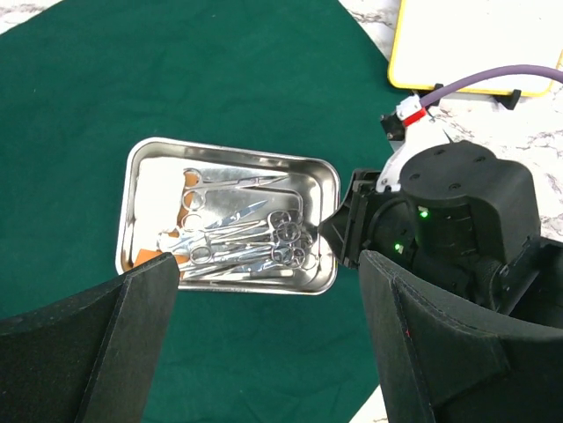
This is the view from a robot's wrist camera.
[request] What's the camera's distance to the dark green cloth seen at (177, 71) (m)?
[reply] 0.427 metres
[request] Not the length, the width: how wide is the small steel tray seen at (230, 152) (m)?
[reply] 0.229 metres
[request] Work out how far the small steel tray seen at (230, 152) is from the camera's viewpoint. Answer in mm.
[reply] 424 millimetres
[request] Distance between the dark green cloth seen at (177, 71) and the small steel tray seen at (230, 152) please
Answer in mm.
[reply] 122 millimetres
